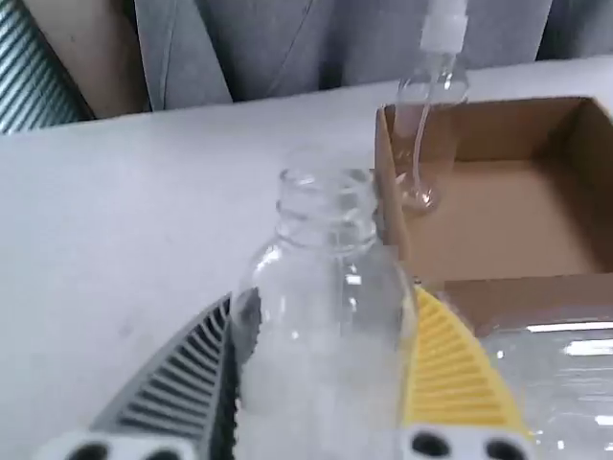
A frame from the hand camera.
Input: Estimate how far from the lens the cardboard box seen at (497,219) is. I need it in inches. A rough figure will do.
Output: In camera coordinates, the cardboard box seen at (497,219) has a depth of 14 in.
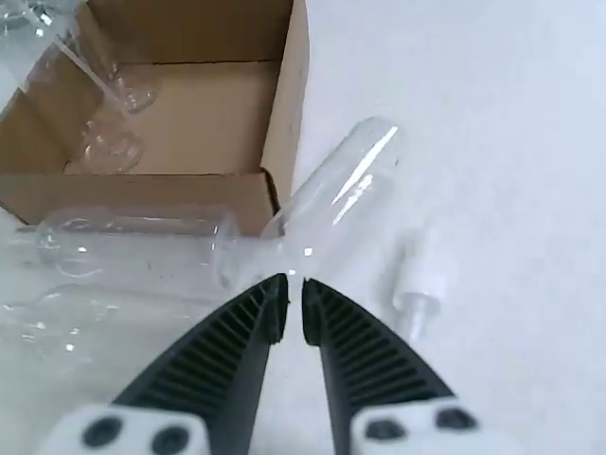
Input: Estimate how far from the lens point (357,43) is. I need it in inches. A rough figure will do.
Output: In camera coordinates, point (357,43) has a depth of 15 in.
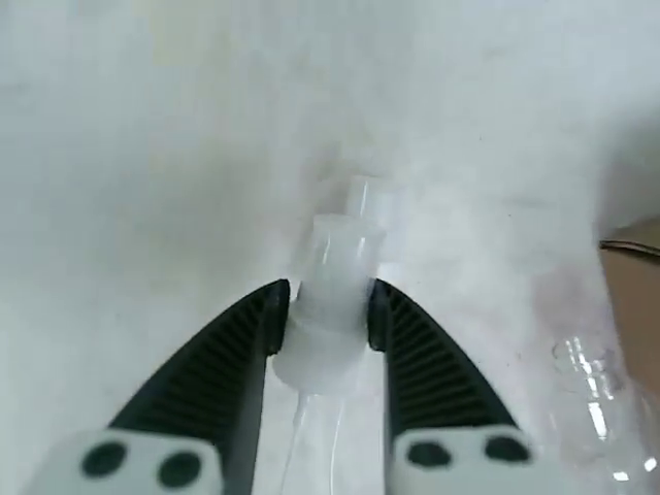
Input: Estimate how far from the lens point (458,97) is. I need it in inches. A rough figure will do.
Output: In camera coordinates, point (458,97) has a depth of 6 in.
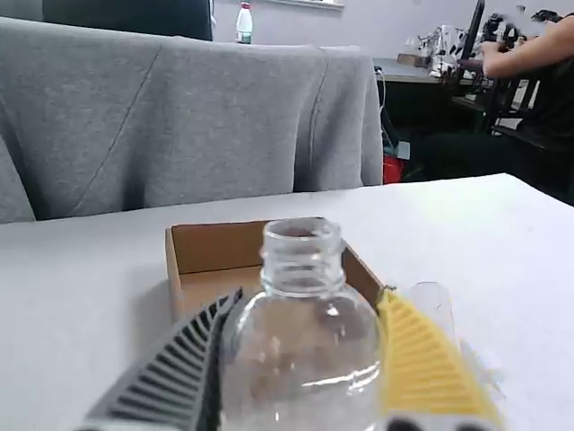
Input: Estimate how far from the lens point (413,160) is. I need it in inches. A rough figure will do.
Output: In camera coordinates, point (413,160) has a depth of 73 in.
